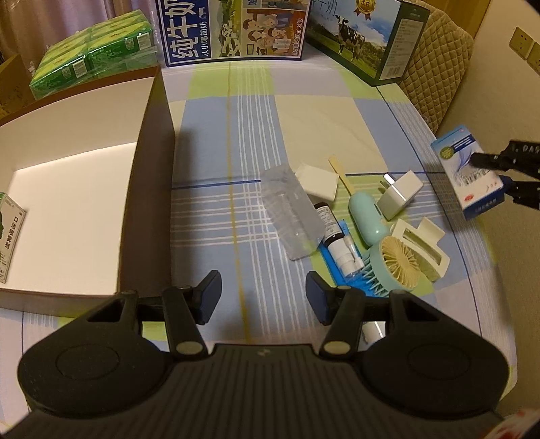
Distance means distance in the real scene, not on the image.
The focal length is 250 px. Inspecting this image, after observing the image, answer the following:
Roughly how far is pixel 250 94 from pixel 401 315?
40.1 centimetres

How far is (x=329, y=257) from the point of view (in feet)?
0.827

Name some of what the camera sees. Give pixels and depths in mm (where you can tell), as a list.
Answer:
- mint case (366, 216): 256 mm
- white block (319, 180): 281 mm
- quilted chair (435, 84): 597 mm
- white charger (399, 198): 254 mm
- mint fan (398, 263): 213 mm
- dark bottle (329, 230)

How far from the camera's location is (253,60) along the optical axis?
0.446 metres

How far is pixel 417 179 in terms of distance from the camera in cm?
26.6

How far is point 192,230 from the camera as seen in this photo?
268mm

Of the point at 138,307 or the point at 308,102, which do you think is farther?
the point at 308,102

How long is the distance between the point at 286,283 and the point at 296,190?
9.3 centimetres

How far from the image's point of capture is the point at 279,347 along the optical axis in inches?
2.38

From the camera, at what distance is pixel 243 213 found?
11.13 inches

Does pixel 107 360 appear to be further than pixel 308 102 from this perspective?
No

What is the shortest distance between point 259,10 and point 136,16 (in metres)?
0.301

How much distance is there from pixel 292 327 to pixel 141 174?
0.191 metres

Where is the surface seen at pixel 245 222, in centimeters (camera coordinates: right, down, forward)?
(-2.0, 1.0, 27.7)

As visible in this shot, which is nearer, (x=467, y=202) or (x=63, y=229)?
(x=467, y=202)

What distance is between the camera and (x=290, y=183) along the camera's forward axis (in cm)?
24.2

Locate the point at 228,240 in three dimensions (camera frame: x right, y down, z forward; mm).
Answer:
(-38, 28, 266)

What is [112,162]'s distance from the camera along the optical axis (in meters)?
0.302
